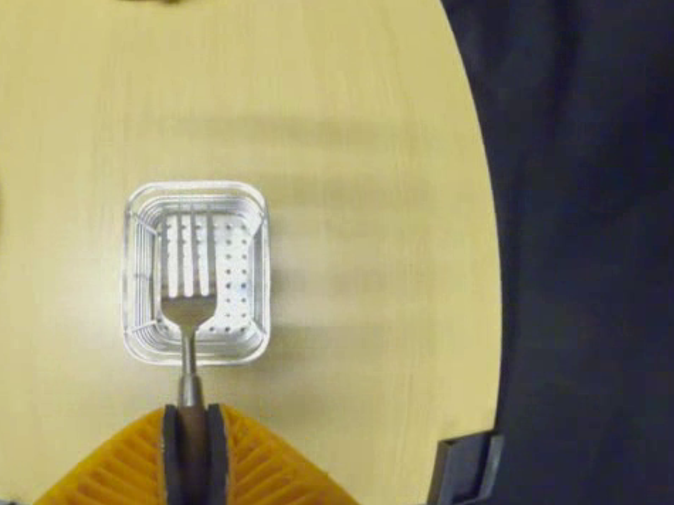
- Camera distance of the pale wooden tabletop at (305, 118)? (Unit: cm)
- That's 35 centimetres.
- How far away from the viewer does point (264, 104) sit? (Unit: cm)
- Around 35 centimetres.
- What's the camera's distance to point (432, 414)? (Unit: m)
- Maybe 0.35 metres.
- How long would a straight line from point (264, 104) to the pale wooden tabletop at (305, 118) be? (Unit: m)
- About 0.04 metres.
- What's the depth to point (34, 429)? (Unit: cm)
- About 27 centimetres.
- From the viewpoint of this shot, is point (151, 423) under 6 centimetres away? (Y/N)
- N
